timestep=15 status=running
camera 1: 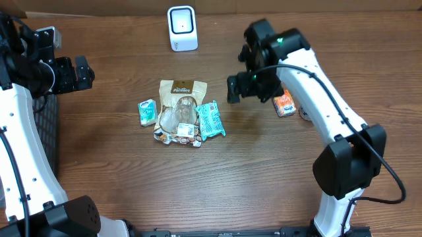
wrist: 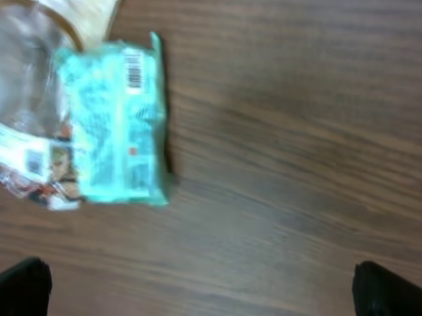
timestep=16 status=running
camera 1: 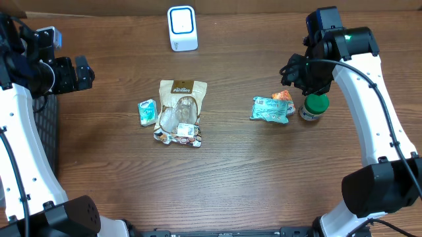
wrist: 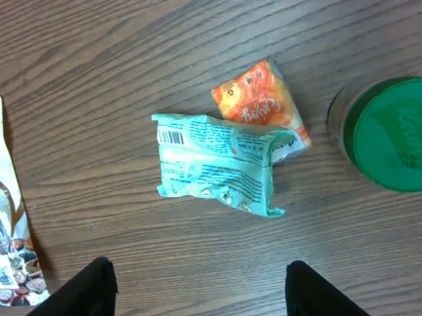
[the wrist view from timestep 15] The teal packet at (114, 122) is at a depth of 24 centimeters.
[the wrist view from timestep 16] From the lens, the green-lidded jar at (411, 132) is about 18 centimeters away.
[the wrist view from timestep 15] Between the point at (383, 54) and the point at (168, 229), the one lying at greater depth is the point at (168, 229).
